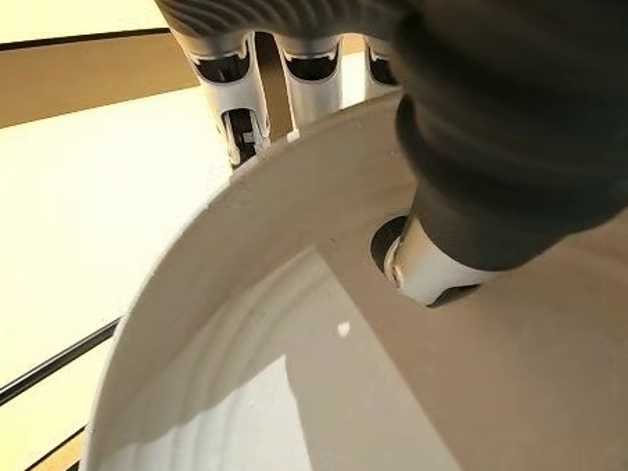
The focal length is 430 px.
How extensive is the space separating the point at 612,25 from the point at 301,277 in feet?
0.358

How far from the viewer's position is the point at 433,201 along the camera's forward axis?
0.238 ft

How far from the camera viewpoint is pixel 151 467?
0.117 meters

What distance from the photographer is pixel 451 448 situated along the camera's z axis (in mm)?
122

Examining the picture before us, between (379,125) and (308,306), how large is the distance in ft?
0.202

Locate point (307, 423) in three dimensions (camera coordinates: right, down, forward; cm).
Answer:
(-0.2, 5.7, 13.0)

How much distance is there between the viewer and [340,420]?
130mm

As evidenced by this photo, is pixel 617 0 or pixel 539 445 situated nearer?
pixel 617 0

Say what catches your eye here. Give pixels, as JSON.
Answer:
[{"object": "plate", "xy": [451, 450]}]

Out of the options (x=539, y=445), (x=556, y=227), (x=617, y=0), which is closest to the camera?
(x=617, y=0)

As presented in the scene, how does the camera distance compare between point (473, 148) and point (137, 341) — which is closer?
point (473, 148)

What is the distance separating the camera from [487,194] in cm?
6.5

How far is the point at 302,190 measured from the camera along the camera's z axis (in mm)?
127

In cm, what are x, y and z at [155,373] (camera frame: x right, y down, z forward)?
(-4.3, 3.8, 12.2)

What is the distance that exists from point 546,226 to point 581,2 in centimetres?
3.2

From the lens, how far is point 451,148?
6.4cm

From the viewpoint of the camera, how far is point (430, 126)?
0.214 feet

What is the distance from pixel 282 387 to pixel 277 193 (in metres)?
0.060
